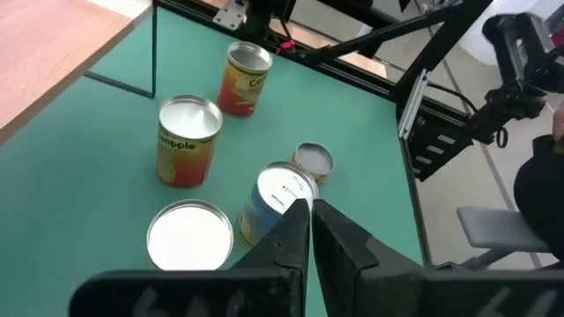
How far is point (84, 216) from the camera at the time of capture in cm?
29.9

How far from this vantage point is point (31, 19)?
24.4cm

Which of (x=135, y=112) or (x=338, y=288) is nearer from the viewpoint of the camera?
(x=338, y=288)

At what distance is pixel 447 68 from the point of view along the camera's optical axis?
2943mm

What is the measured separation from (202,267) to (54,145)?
0.842ft

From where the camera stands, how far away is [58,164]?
0.32 m

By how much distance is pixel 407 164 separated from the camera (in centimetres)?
55.1

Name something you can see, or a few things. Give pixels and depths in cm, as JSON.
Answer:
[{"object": "blue pea can", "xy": [273, 198], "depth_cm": 28.4}, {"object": "pineapple can", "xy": [188, 141], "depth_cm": 29.0}, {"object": "corn can", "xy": [243, 80], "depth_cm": 41.2}]

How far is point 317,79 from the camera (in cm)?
61.9

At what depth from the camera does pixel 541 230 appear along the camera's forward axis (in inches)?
25.99

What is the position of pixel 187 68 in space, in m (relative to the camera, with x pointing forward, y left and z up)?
(0.495, 0.169, 0.162)

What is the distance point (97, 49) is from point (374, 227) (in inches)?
15.84

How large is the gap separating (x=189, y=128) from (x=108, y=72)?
0.770ft

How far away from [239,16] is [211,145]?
1.432 ft

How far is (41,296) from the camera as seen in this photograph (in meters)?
0.25

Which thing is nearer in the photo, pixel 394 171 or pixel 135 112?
pixel 135 112

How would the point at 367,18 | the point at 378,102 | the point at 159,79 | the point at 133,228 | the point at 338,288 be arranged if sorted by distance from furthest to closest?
1. the point at 367,18
2. the point at 378,102
3. the point at 159,79
4. the point at 133,228
5. the point at 338,288

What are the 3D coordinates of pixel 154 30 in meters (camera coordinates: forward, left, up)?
(0.351, 0.161, 0.162)
